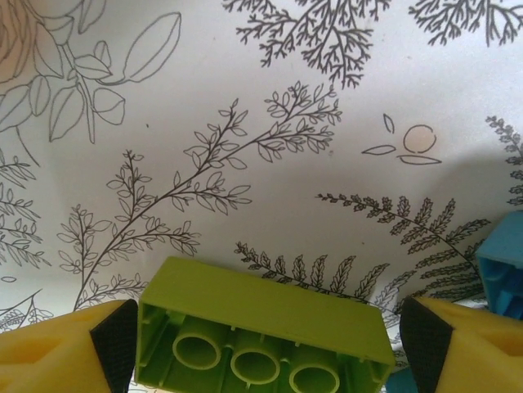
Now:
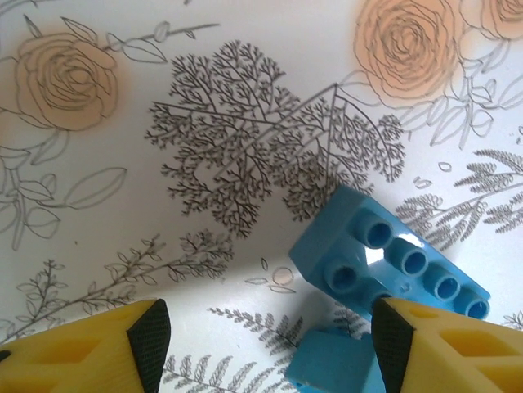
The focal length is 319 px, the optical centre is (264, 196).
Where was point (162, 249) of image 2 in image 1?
[244, 119]
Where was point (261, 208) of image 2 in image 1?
[376, 32]
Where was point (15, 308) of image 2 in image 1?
[112, 209]
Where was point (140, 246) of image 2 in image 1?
[218, 119]
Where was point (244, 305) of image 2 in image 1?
[365, 187]
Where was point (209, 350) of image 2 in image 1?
[325, 248]
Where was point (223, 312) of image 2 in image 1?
[337, 198]
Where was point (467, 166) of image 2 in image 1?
out of view
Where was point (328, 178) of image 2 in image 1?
out of view
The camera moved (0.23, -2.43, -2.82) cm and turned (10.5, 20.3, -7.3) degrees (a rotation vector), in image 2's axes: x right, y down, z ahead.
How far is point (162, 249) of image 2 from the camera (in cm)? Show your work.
Match in image 1: (244, 119)
Lens distortion: small
With the camera's turn undone = (244, 119) rotated by (-10.5, -20.3, 7.3) degrees = (132, 166)
Disparity in y = 166 - 249 = -83 px
Pixels from centre = 166 - 196 = -30 px
Depth = (focal length * move down - pixels from centre * move ahead) / disparity = (319 * (-2.43) - (-30) * (-2.82)) / (-83) = (-775.17 - 84.6) / (-83) = -859.77 / (-83) = 10.4 cm
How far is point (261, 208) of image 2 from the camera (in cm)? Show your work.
Match in image 1: (376, 32)
Lens distortion: small
With the camera's turn undone = (376, 32) rotated by (-10.5, -20.3, 7.3) degrees = (269, 115)
Disparity in y = 115 - 208 = -93 px
Pixels from centre = 115 - 196 = -81 px
Depth = (focal length * move down - pixels from centre * move ahead) / disparity = (319 * (-2.43) - (-81) * (-2.82)) / (-93) = (-775.17 - 228.42) / (-93) = -1003.59 / (-93) = 10.8 cm
